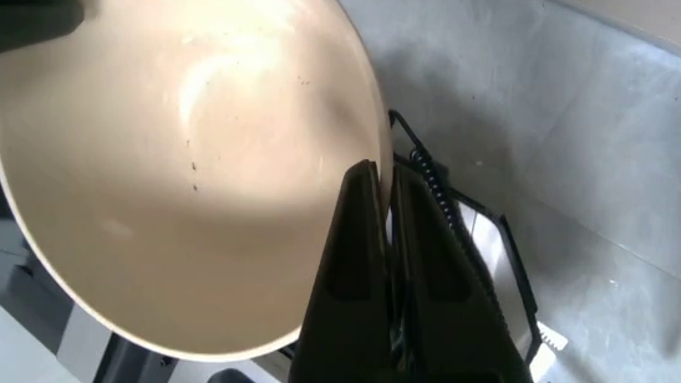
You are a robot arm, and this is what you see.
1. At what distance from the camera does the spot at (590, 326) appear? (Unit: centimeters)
Around 60.8 centimeters
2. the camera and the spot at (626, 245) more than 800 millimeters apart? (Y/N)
N
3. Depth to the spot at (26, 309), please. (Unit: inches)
Around 21.8 inches
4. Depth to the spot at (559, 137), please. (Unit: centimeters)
Around 57.1 centimeters
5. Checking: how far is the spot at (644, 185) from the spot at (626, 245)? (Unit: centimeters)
Around 8.7 centimeters
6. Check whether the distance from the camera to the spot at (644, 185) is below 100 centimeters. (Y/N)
Y
